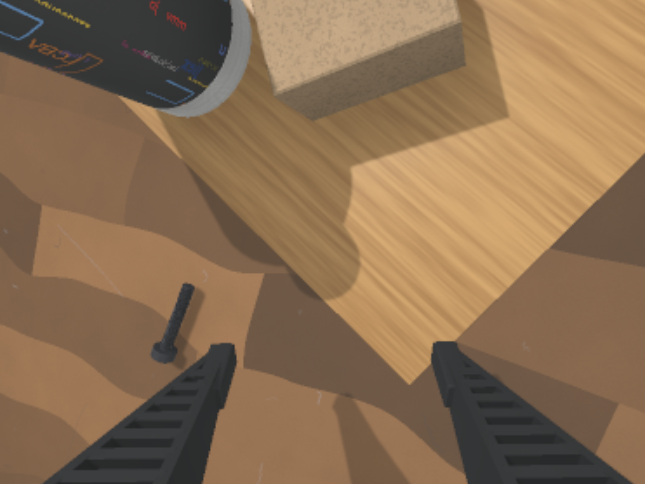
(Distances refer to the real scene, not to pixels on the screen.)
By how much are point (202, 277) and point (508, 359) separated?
138 millimetres

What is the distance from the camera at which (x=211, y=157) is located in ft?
0.653

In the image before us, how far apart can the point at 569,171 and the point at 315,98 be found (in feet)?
0.307

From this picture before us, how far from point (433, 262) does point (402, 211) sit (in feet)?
0.077

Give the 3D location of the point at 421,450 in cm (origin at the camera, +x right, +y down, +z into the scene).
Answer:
(4.0, 8.4, 16.8)

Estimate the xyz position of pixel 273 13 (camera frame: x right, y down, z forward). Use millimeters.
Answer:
(-16, -76, 145)

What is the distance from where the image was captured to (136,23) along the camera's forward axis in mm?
137

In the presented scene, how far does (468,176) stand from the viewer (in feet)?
0.521

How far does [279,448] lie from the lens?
0.191 m

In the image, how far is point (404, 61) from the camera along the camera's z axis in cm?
14.2

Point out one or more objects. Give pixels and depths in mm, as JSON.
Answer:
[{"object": "bottle", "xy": [80, 2], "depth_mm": 121}, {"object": "bolt", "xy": [167, 345], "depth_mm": 202}, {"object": "box", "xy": [359, 18], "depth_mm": 134}]

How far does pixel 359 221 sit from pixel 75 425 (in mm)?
196

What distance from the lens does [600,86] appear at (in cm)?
14.3

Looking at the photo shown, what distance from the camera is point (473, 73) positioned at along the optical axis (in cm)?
15.7

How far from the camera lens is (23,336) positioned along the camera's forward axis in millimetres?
248
